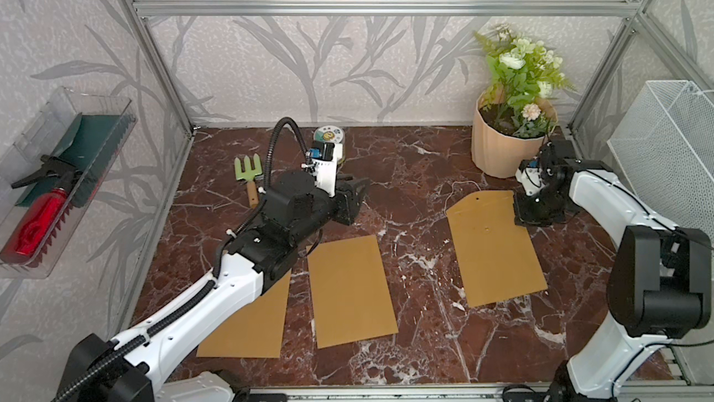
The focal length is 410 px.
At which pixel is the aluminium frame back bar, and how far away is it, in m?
(630, 6), 0.953 m
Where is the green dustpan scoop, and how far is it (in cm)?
(93, 133), 77.0 cm
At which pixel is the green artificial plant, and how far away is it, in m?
(525, 76), 0.928 m
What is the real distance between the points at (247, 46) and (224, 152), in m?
0.309
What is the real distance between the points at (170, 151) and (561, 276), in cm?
109.0
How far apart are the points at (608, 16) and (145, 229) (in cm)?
128.4
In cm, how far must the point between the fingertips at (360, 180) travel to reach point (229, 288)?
33.1
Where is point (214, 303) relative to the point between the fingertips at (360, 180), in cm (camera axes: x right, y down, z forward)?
-17.6, 13.6, -28.0
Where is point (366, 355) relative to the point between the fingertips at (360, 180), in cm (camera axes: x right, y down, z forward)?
1.2, 35.5, 4.6
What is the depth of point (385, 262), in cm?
94.5
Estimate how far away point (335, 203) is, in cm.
68.9
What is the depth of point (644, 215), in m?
0.541
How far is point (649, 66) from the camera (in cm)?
97.1
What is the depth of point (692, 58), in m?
0.835
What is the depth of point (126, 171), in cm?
97.3
